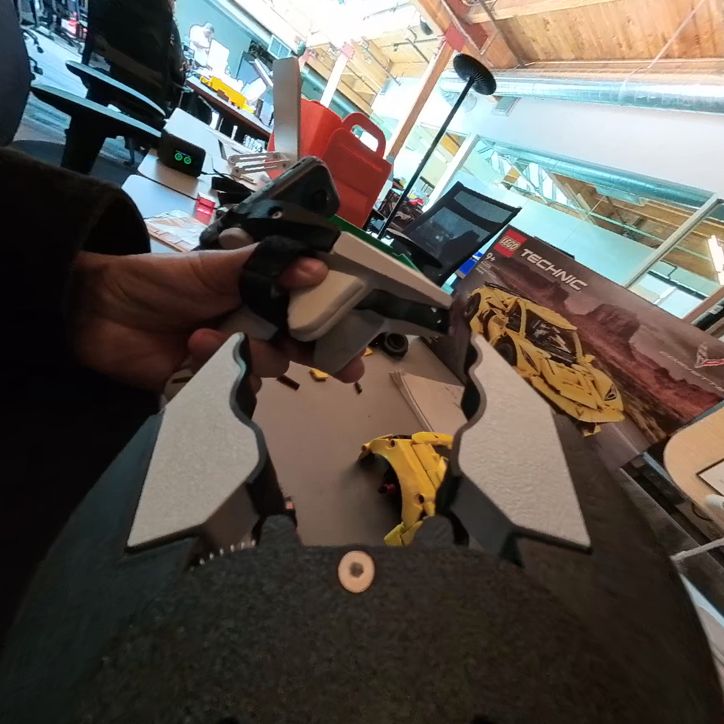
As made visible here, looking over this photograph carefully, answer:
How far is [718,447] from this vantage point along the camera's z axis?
1.098ft

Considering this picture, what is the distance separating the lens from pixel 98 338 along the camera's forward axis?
0.534ft

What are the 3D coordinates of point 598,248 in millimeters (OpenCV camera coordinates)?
(2811, -1351, 3609)

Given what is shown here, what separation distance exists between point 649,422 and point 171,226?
698 mm

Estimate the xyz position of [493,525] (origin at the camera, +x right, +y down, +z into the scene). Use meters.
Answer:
(0.027, 0.034, 0.063)

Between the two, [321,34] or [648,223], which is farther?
[321,34]

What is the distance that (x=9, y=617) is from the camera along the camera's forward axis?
10.3 cm

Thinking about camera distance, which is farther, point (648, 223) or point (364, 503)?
point (648, 223)

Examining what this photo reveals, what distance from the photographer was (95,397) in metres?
0.17

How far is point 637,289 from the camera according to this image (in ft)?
11.10

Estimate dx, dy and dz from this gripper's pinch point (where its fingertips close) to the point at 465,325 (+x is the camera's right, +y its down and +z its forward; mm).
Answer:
(197, -54, 427)

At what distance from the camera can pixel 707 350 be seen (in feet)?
1.21

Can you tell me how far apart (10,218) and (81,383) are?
8.8cm

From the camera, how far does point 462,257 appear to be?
3.820 ft

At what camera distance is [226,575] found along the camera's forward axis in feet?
0.16

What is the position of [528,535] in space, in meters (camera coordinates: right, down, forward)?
(0.032, 0.034, 0.059)

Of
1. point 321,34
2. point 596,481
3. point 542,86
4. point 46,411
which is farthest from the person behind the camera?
point 321,34

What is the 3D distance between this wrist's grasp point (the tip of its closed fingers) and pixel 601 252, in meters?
4.62

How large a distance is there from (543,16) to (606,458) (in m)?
5.84

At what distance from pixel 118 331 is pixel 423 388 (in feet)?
1.20

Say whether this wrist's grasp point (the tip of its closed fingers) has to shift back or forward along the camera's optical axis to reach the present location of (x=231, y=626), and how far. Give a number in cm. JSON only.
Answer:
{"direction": "back", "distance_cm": 10.9}

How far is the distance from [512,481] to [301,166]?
0.813ft

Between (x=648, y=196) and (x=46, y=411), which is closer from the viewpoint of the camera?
(x=46, y=411)

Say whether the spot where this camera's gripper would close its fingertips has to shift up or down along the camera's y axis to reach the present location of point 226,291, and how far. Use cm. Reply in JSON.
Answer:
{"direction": "up", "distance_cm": 2.3}

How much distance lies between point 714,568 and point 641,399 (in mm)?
3396

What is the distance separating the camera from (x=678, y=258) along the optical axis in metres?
3.26

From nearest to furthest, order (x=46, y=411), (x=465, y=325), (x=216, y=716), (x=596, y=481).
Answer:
(x=216, y=716), (x=596, y=481), (x=46, y=411), (x=465, y=325)
